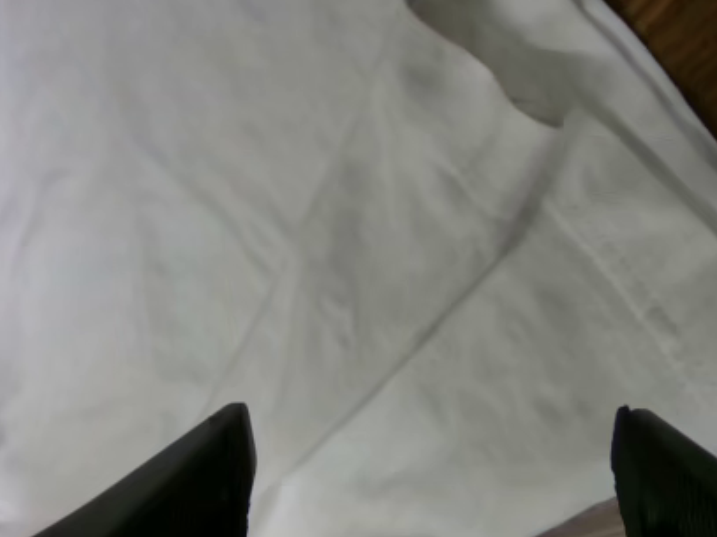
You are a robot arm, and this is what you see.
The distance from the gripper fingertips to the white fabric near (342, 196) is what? ~97 mm.
